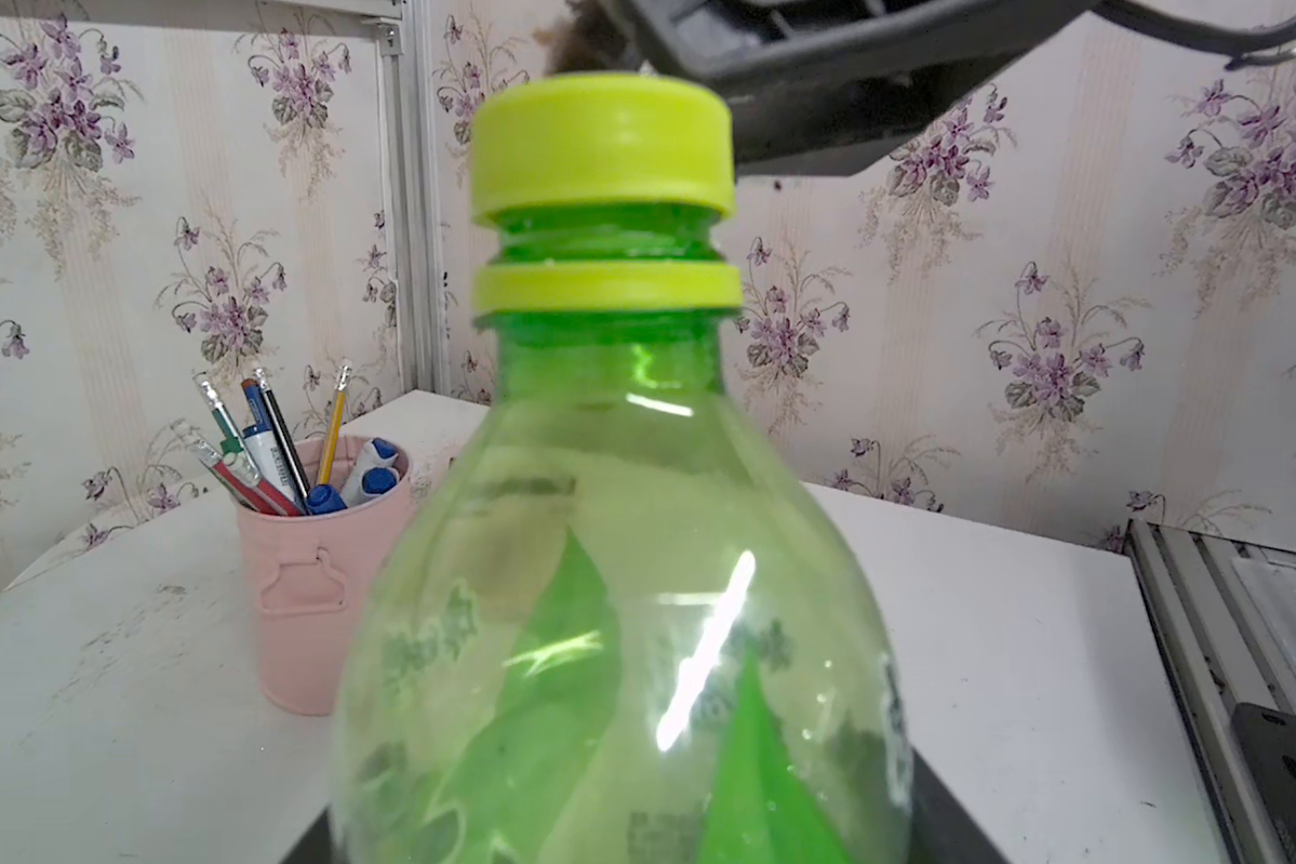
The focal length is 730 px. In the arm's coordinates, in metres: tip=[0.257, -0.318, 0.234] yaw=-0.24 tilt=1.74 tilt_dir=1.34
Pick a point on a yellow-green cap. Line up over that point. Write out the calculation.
Yellow-green cap: pixel (603, 143)
Spot straight below the gripper: (645, 773)
Offset right in the picture ≈ -0.007 m
Offset up in the picture ≈ -0.001 m
Picture right, in the arm's axes = (cos(yaw), sin(yaw)) = (cos(-0.24), sin(-0.24)) = (0.971, -0.238)
Picture up, in the arm's axes = (-sin(yaw), cos(yaw)) = (0.238, 0.971)
Move = offset right * picture right + offset up * picture up = -0.007 * (0.971, -0.238) + (-0.001) * (0.238, 0.971) = (-0.007, 0.001) m
New position = tip + move = (0.257, -0.318) + (-0.007, 0.001) = (0.250, -0.317) m
Length of the move = sqrt((-0.007)^2 + 0.001^2) = 0.007 m
Lined up before the move (within 0.02 m)? 0.007 < 0.02, so yes
